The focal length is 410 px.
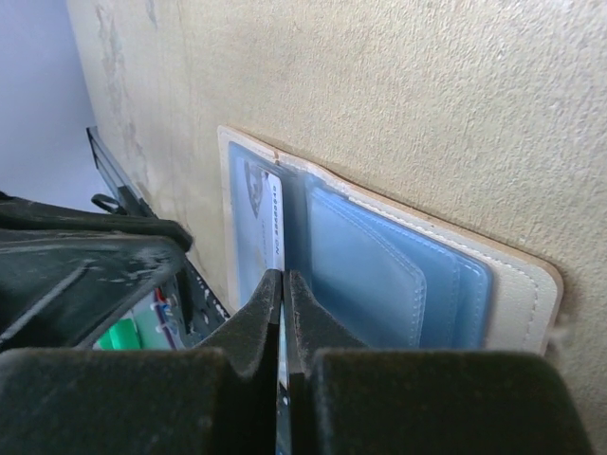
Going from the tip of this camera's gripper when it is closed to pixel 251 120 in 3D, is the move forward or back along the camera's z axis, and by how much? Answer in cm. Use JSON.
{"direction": "forward", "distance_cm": 2.0}

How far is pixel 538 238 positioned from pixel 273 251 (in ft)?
0.38

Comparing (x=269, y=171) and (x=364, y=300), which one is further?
(x=269, y=171)

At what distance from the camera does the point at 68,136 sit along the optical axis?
1.876 feet

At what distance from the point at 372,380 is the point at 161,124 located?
0.28 m

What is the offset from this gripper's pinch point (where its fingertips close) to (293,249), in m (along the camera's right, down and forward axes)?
(0.003, -0.009, 0.020)

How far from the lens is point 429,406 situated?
3.1cm

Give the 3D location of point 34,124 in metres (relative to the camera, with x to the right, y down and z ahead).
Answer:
(-0.364, -0.139, 0.541)

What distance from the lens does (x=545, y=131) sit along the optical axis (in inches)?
2.96

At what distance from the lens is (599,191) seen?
0.232 feet

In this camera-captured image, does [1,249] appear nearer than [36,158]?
Yes

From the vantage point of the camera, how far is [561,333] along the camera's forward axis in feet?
0.28

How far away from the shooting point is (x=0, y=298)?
0.14m

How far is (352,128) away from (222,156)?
0.10m

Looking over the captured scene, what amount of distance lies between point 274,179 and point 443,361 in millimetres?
132

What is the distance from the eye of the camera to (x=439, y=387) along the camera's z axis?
0.03 meters

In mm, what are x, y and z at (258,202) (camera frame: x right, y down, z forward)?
(-20, -11, 181)

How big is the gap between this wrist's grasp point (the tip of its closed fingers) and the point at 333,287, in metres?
0.02

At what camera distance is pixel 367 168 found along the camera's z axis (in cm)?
11.8

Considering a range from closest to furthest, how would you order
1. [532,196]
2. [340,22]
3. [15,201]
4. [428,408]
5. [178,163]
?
[428,408] → [532,196] → [340,22] → [15,201] → [178,163]

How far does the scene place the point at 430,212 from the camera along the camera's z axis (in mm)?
104

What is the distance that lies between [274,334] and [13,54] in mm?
586

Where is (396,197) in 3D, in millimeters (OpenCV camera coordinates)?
(25, -8, 112)

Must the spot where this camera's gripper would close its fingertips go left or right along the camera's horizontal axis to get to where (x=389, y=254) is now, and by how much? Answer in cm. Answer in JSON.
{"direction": "right", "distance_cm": 3.2}

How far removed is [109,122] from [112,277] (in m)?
0.37

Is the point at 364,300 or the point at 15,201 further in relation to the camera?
the point at 15,201

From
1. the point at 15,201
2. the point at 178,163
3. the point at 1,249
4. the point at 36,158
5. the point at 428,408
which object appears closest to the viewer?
the point at 428,408
